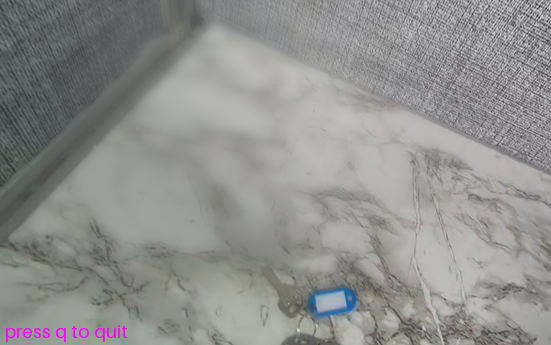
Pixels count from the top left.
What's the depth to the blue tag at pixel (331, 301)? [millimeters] 311 millimetres
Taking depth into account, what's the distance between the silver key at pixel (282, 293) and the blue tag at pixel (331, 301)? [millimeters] 48 millimetres
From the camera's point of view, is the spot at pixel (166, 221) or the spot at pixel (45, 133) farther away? The spot at pixel (45, 133)
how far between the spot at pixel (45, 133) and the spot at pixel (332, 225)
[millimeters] 323 millimetres
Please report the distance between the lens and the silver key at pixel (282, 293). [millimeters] 313 millimetres
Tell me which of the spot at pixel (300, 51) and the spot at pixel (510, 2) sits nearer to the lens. The spot at pixel (510, 2)
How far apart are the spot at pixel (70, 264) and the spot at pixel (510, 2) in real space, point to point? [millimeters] 549 millimetres
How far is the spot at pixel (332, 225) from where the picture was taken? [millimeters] 360 millimetres
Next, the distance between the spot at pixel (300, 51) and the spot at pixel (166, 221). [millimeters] 321 millimetres
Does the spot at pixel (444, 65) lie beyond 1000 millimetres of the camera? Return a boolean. False
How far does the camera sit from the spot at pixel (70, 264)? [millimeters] 315 millimetres
